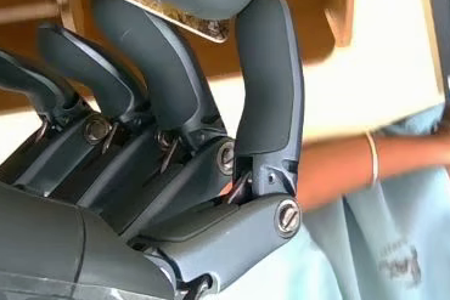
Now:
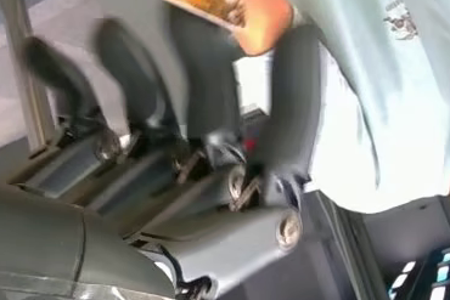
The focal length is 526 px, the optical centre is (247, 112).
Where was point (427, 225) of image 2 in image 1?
out of view
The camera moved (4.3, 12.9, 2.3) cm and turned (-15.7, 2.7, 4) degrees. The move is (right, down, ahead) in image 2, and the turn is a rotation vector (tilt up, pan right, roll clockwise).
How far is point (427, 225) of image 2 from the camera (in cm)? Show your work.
Match in image 1: out of view, so can't triangulate
Estimated depth ~ 338.1 cm
